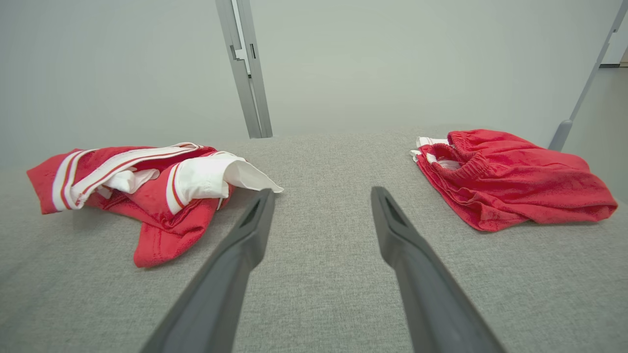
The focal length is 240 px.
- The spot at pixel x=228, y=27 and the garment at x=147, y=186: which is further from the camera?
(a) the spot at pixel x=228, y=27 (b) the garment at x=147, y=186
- a
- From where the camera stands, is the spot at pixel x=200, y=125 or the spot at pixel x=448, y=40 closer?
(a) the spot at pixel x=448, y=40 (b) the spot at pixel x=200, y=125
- a
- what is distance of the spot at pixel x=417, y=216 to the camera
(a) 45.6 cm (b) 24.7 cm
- b
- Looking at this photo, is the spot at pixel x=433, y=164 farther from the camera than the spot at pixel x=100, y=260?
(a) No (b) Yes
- b
